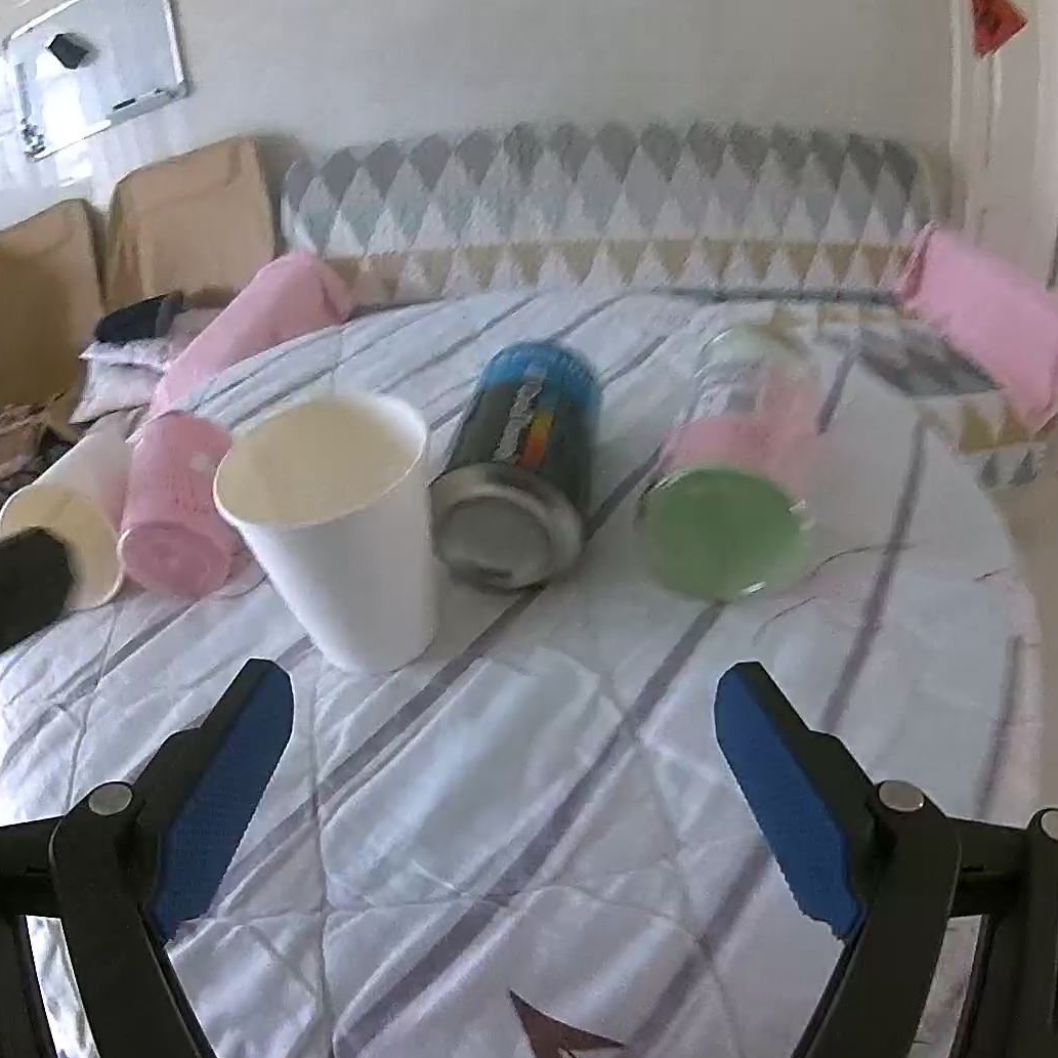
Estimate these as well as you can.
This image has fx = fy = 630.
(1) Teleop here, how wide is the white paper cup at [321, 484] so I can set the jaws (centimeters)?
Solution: 5.7 cm
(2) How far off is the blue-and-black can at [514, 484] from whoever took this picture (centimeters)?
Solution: 22.2 cm
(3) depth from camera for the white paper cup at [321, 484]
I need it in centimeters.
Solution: 20.1 cm
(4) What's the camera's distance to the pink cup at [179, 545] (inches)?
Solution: 9.7 in
